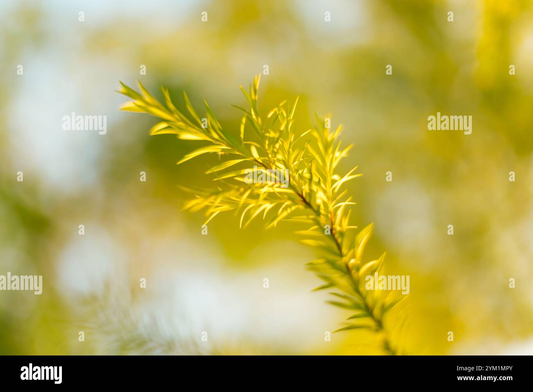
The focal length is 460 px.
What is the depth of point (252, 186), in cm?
19.0
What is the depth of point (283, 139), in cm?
20.1
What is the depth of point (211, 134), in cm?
18.4
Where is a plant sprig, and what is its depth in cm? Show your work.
Location: (279, 201)
Edge pixels: (121, 83), (396, 303)
Size in pixels = sqrt((396 - 121)^2 + (303 - 83)^2) = 352 px
Actual size: about 15.0 cm
Depth = focal length * actual size / size in pixels = 460 * 15.0 / 352 = 19.6 cm
